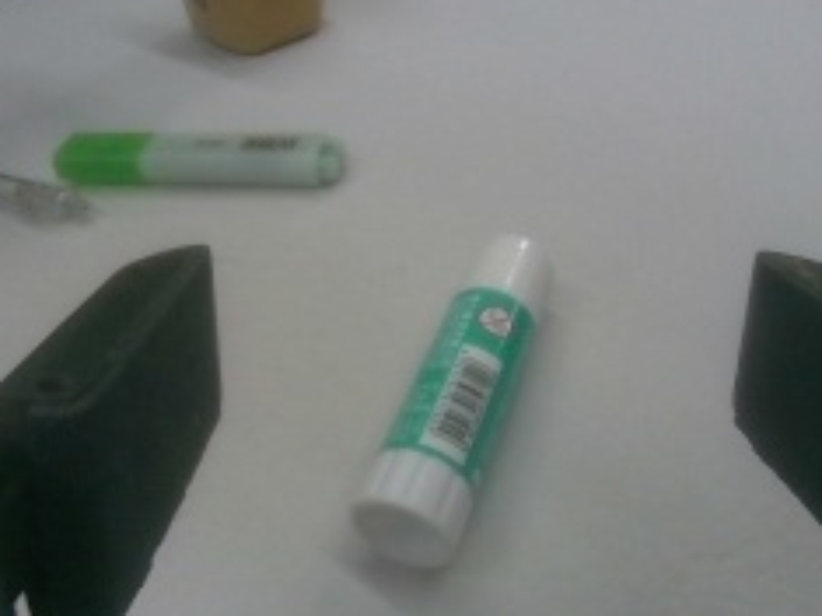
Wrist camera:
### width of the glue stick seen at x=459, y=397? Reply in plain English.
The span of the glue stick seen at x=459, y=397 from edge to edge is 2.2 cm.

